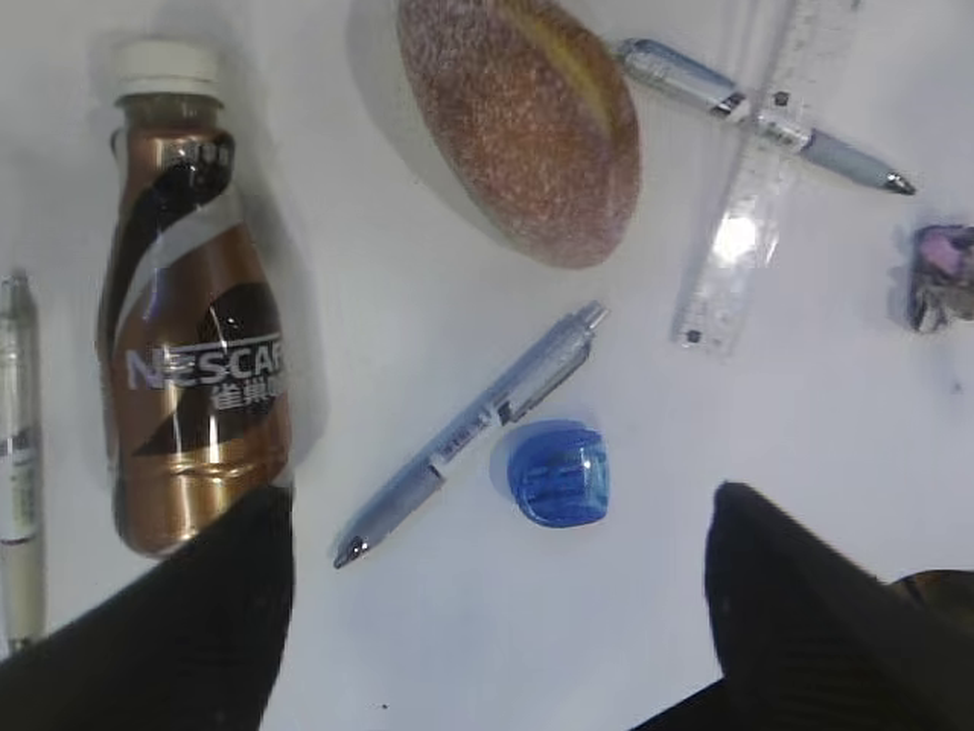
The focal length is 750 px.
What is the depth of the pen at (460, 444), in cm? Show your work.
True span ≈ 14.8 cm
Edges: (334, 561), (606, 309)
Span in pixels = √((606 − 334)² + (561 − 309)²) = 371 px
Depth = focal length × true span ÷ span in pixels = 750 × 14.8 ÷ 371 = 29.9 cm
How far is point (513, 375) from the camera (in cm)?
30.0
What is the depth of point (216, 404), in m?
0.23
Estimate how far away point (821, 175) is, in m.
0.31
